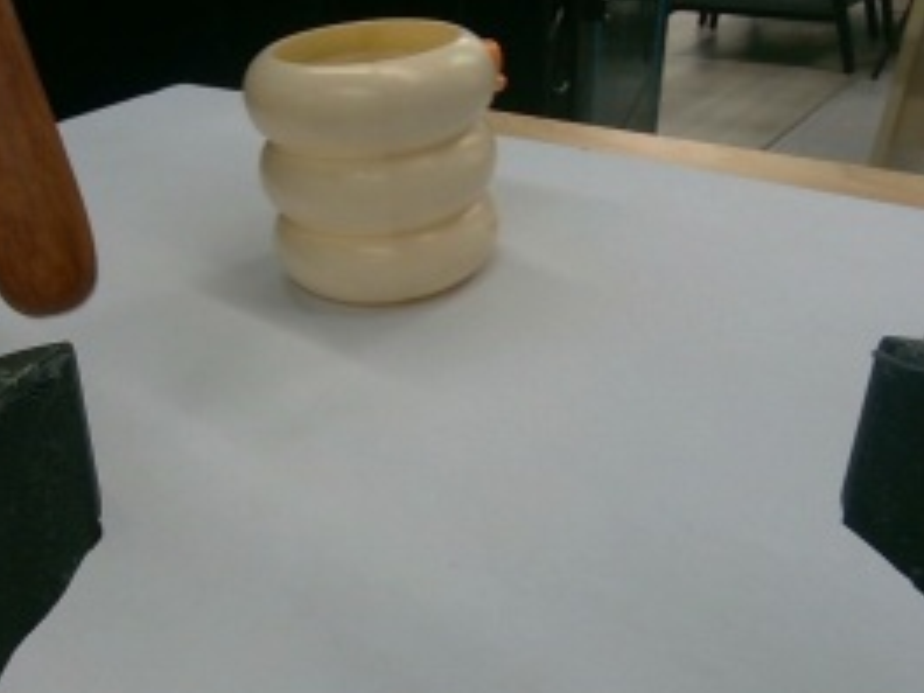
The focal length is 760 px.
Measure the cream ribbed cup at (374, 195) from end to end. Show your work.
Physical size ~ 12.9 cm
Edges: (374, 19), (374, 302)
Size in the image = 302 - 19 = 283 px
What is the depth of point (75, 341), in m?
0.327
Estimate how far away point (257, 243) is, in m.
0.395
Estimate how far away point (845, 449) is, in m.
0.237
